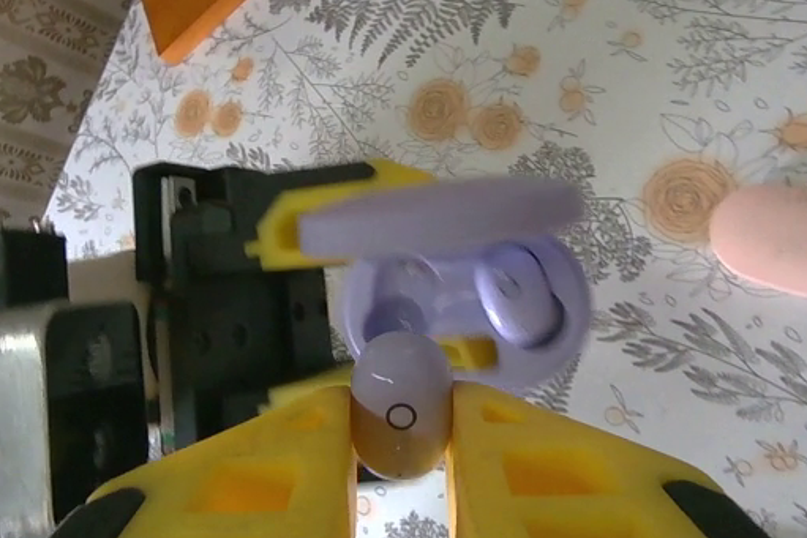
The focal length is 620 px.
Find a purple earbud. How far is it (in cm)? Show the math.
Location: (398, 395)
Endpoints: (401, 332), (401, 478)
Apparent span = 478 − 332 = 146 px
True span ≈ 2.1 cm
Distance from the camera = focal length × true span ÷ apparent span = 620 × 2.1 ÷ 146 = 8.9 cm
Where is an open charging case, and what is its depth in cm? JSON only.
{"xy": [439, 292], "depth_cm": 14.6}
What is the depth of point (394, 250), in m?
0.116
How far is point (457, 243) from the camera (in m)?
0.113
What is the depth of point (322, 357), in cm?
20.7
